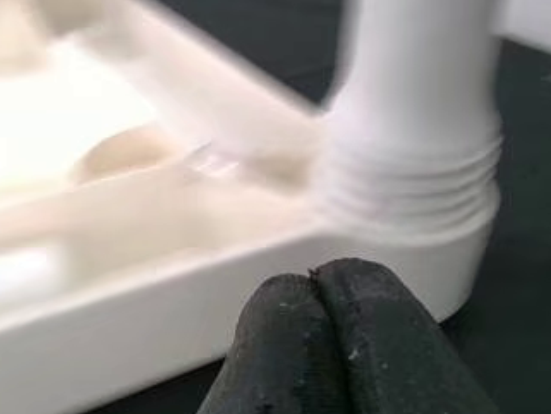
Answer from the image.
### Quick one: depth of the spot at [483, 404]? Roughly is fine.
The spot at [483, 404] sits about 7 cm away.

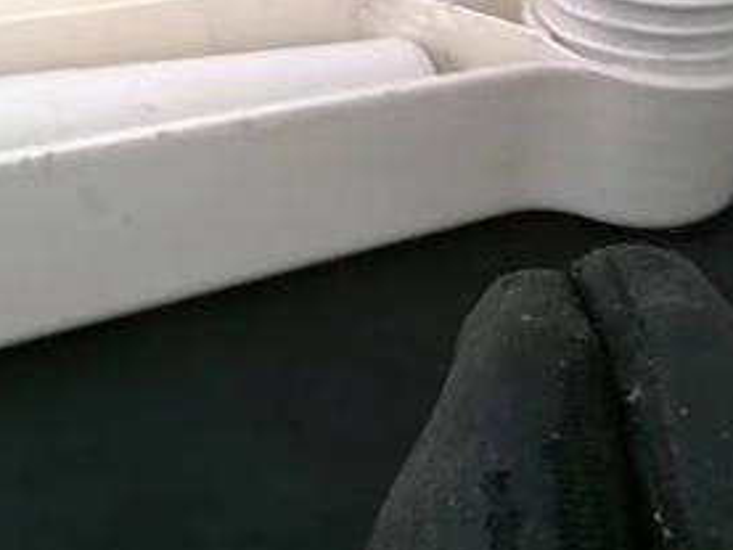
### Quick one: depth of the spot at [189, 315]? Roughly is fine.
The spot at [189, 315] sits about 22 cm away.

